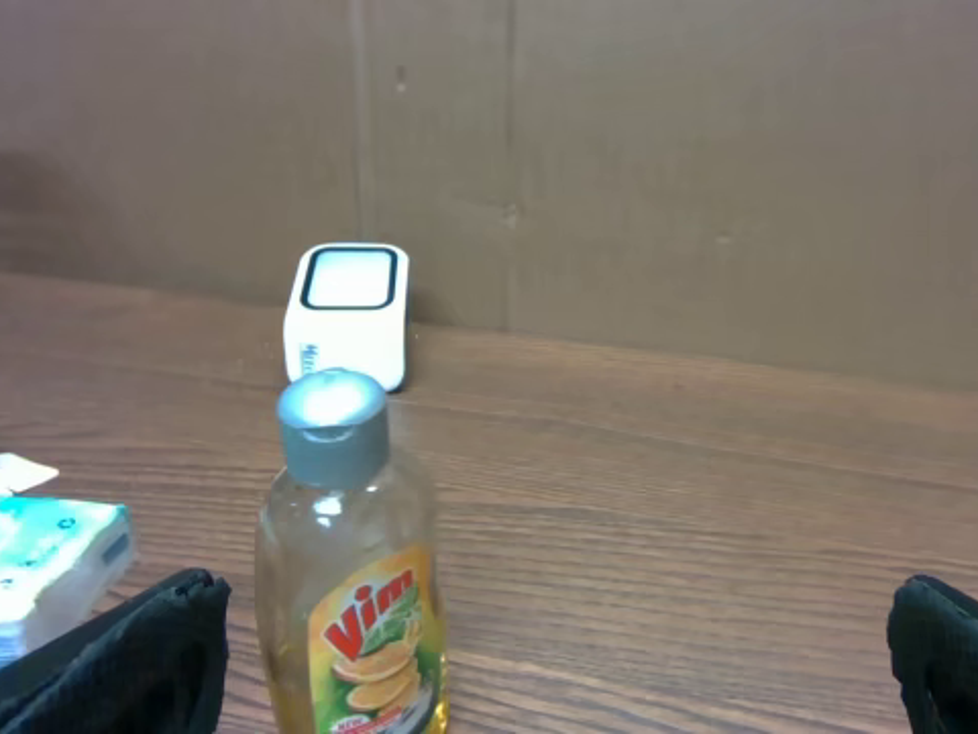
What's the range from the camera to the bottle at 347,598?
around 8.0 inches

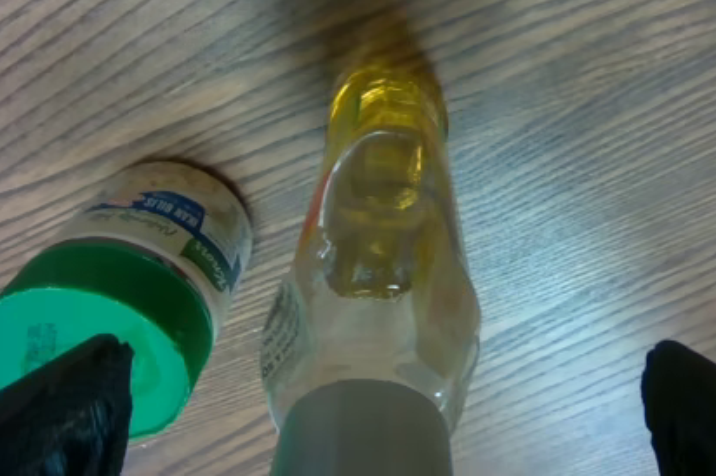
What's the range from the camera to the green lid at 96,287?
around 6.3 inches

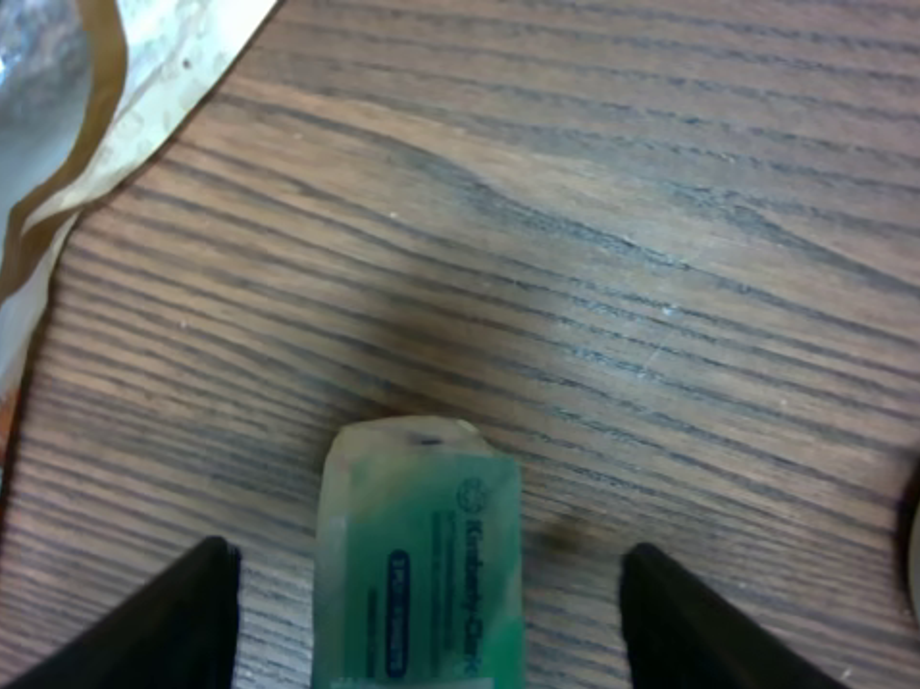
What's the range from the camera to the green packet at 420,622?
around 2.9 inches

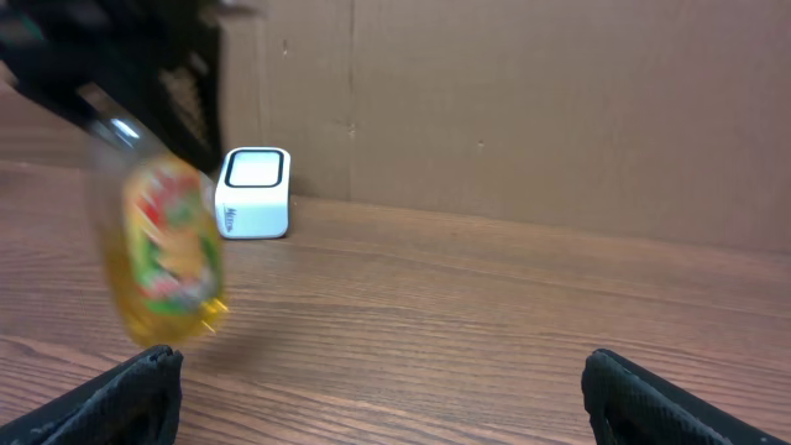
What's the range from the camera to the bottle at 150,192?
around 8.1 inches

